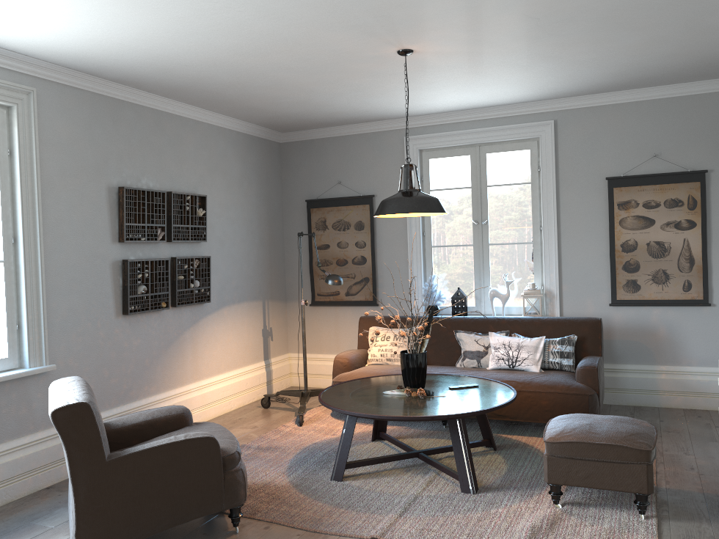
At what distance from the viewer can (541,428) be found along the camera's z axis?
5062mm

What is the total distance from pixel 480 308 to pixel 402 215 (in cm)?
211

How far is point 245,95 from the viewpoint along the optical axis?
17.3ft

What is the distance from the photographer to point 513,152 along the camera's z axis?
6.12 meters

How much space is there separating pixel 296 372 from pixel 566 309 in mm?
2904

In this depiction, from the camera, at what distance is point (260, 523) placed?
349 centimetres

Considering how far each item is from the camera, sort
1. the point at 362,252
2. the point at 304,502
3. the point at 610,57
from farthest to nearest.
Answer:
the point at 362,252, the point at 610,57, the point at 304,502

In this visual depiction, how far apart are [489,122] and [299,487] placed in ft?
12.6

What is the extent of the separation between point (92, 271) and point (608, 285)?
4282 mm

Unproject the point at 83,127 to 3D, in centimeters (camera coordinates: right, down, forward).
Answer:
(-194, -100, 455)

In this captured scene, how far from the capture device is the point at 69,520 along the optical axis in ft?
10.9

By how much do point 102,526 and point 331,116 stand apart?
4.27 m

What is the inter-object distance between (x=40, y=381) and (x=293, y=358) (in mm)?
3193

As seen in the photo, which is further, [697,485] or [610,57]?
[610,57]

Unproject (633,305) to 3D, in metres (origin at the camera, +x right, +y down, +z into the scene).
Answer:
(2.38, 0.31, 5.68)

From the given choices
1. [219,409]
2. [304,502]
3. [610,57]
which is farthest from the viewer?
[219,409]

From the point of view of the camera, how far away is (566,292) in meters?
5.94

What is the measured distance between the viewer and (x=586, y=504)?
3553 mm

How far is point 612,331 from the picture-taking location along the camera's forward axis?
580cm

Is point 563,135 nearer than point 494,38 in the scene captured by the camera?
No

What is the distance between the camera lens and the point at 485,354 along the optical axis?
212 inches

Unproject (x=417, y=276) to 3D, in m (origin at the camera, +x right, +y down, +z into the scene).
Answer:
(0.58, 0.07, 6.48)

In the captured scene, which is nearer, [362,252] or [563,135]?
[563,135]
